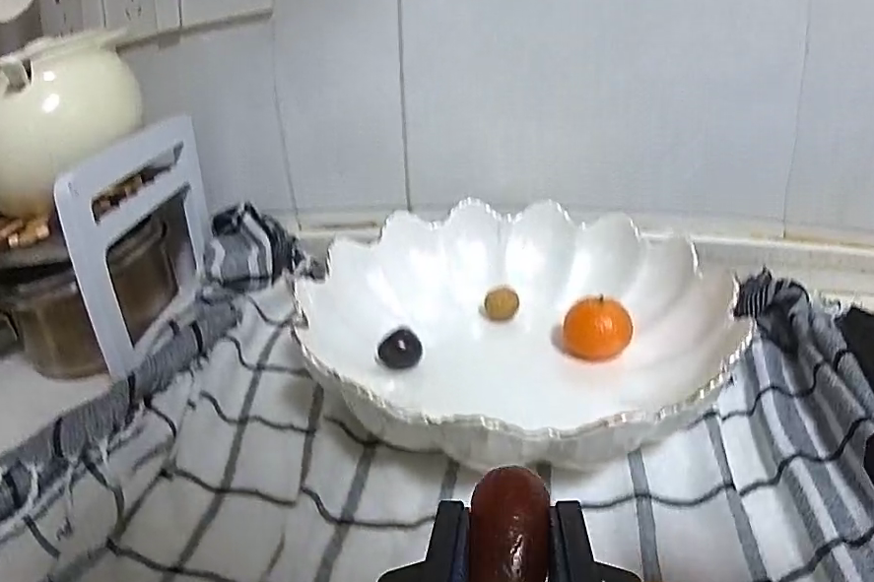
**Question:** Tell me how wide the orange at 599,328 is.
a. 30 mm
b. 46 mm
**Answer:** b. 46 mm

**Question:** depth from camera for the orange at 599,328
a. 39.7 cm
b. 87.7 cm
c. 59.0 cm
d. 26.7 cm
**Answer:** a. 39.7 cm

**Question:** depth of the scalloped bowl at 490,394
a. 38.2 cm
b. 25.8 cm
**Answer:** a. 38.2 cm

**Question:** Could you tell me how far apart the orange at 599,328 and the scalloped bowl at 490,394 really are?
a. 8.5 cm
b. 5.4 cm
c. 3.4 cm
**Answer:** a. 8.5 cm

